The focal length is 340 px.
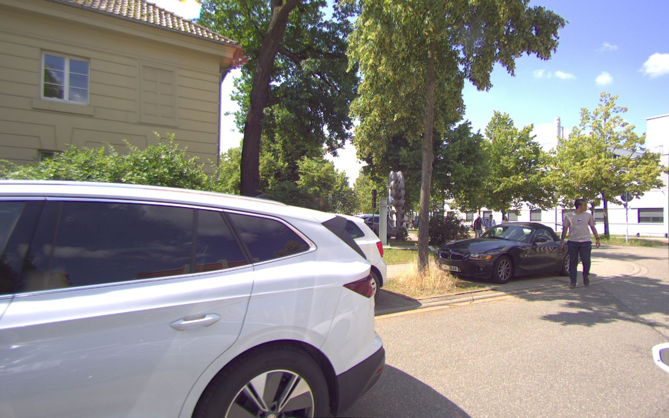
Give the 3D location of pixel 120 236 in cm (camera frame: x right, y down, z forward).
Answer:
(-107, 12, 171)

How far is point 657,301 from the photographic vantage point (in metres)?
5.94

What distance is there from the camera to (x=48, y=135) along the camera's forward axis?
11.1 m

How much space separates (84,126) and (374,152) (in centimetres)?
1025

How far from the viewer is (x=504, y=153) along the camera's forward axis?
2512 centimetres

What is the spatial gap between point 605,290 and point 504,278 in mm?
1803

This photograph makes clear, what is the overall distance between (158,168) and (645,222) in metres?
44.5

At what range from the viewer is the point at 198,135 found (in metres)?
13.3

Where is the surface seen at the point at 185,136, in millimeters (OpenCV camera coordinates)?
(-5788, -2761, 13111)

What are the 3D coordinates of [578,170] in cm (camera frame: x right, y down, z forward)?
(1436, -234, 2041)

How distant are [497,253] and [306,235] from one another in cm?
648

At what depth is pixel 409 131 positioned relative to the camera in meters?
8.63

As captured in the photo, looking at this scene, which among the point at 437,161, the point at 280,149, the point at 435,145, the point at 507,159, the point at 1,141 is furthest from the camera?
the point at 280,149

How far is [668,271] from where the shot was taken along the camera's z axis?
8.95 metres

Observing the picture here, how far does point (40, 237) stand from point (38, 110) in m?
12.6

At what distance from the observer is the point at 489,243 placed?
7.63 metres

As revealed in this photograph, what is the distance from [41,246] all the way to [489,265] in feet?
24.7

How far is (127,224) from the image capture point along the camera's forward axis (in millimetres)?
1762

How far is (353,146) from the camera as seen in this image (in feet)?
23.7

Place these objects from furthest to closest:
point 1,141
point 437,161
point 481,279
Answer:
point 437,161 → point 1,141 → point 481,279

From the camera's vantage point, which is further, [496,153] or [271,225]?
[496,153]

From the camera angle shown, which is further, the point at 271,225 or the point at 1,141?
the point at 1,141

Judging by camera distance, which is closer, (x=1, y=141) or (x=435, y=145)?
(x=1, y=141)
